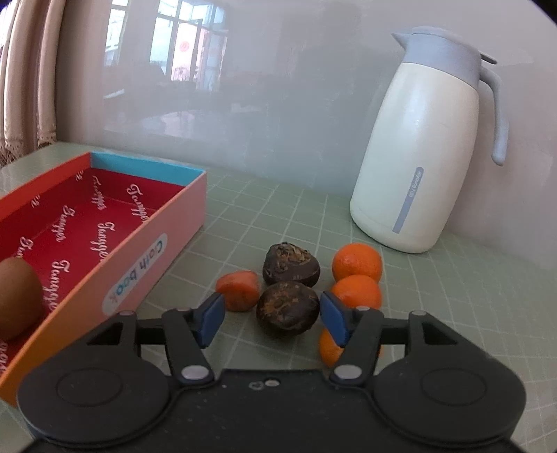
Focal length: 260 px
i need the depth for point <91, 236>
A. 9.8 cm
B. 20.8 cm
B
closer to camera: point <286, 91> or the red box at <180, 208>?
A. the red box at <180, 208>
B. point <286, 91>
A
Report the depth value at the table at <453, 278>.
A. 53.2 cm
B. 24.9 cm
B
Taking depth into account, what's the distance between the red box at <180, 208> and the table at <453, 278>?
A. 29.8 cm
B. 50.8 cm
A
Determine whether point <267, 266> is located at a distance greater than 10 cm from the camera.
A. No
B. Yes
B
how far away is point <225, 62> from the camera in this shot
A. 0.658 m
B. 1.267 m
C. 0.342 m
C
